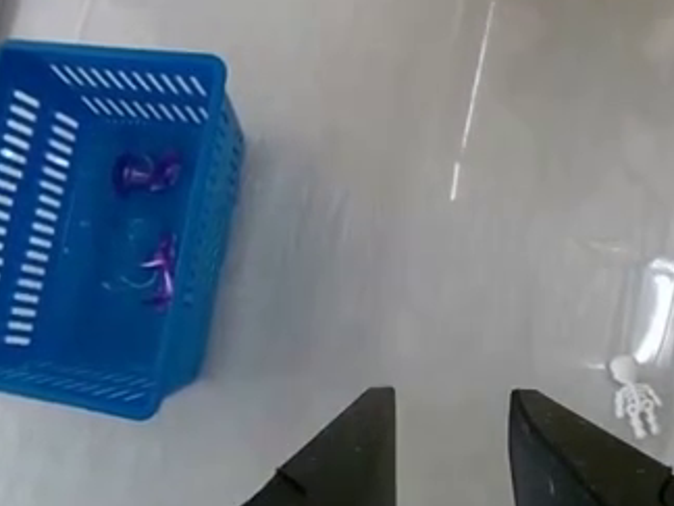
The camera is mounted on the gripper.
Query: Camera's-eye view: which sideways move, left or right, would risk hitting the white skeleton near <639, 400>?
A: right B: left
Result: A
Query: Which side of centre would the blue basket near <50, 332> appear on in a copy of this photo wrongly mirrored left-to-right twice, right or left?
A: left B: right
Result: A
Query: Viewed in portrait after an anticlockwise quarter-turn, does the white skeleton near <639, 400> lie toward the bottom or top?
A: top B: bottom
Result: A
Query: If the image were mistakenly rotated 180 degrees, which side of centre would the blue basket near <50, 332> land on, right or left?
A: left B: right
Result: B
